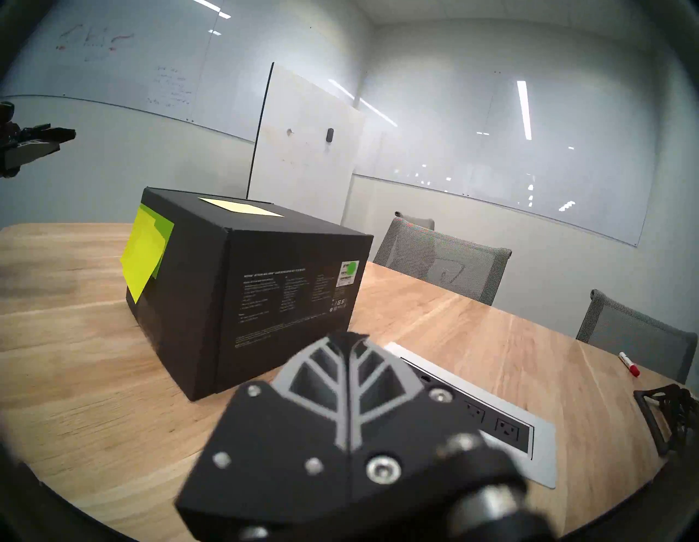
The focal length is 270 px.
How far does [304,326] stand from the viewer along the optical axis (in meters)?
0.30

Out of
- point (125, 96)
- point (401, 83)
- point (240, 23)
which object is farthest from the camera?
point (401, 83)

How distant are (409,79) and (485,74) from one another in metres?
0.79

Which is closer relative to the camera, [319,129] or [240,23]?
[240,23]

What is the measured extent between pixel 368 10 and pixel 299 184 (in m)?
2.17

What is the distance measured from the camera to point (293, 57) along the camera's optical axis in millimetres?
2162

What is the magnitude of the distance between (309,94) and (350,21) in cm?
124.6

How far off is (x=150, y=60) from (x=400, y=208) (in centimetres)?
242.7

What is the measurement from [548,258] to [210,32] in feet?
10.20

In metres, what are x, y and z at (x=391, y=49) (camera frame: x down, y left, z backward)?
(-2.407, -0.518, -2.696)

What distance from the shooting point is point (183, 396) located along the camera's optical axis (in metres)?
0.21

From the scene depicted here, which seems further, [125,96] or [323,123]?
[323,123]

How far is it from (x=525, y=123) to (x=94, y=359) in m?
2.85

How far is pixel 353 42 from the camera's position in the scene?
2598 mm

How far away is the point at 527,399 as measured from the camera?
32.7 cm

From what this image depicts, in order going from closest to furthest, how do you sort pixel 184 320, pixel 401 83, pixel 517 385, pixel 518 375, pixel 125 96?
1. pixel 184 320
2. pixel 517 385
3. pixel 518 375
4. pixel 125 96
5. pixel 401 83

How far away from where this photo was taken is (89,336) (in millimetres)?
236

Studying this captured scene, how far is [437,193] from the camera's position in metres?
2.53

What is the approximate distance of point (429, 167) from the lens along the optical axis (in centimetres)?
255.9

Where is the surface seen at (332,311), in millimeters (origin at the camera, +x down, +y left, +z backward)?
(62, 16, -339)

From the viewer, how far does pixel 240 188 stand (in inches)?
88.23

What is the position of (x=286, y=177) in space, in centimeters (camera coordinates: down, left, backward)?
(-74.1, 50.2, -224.2)

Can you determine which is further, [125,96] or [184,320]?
[125,96]
